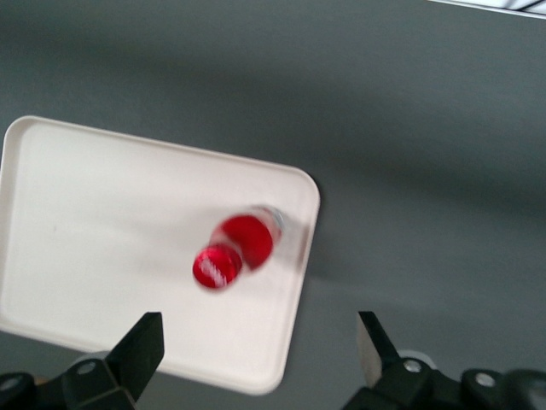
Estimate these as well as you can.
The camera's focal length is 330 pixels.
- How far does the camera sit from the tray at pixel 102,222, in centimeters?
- 39.7cm
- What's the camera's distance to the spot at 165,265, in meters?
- 0.395m
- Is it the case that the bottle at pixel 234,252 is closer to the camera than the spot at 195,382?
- Yes
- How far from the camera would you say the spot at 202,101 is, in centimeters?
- 37.9cm
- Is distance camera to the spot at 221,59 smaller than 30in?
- Yes
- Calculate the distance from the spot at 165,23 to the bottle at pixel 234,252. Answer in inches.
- 11.7in
